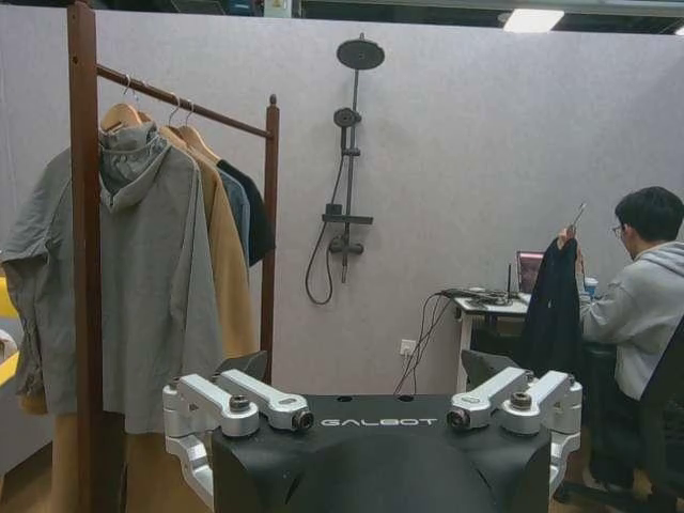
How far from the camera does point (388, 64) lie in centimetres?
227.4

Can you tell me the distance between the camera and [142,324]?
925mm

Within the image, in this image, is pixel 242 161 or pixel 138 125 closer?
pixel 138 125

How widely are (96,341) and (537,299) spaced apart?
1.452 m

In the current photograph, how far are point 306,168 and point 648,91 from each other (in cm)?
188.9

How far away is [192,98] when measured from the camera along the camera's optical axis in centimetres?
230.8

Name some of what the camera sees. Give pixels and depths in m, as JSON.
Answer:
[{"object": "garment", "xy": [552, 311], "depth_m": 1.471}]

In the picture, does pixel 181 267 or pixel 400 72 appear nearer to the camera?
pixel 181 267

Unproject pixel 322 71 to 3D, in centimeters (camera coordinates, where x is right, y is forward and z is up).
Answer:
(-12.4, 229.6, 104.9)

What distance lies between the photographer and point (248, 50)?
230.1 centimetres

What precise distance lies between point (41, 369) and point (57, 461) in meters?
0.229

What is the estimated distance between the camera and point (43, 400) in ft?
3.229

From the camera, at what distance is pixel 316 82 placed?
230.3 centimetres

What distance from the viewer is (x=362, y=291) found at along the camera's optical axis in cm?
240.8

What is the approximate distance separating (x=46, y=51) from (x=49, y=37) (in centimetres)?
8.0

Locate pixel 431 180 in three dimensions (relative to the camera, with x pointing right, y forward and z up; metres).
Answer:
(0.479, 2.332, 0.456)

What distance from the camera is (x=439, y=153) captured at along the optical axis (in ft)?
7.598

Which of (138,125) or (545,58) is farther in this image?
(545,58)
